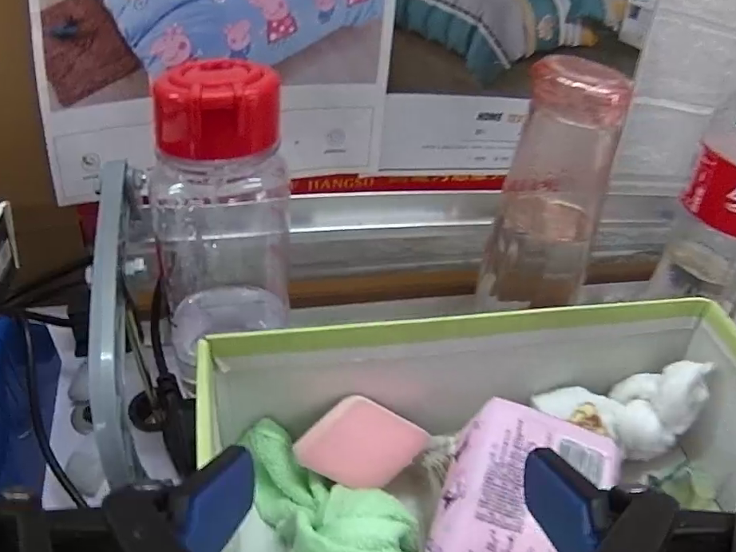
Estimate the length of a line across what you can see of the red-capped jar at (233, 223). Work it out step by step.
Actual span ≈ 6.3 cm
Opposite edges: (152, 229), (288, 219)
Apparent span = √((288 − 152)² + (229 − 219)²) = 136 px
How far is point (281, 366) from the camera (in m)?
0.267
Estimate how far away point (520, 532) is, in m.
0.233
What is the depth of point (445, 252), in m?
0.358
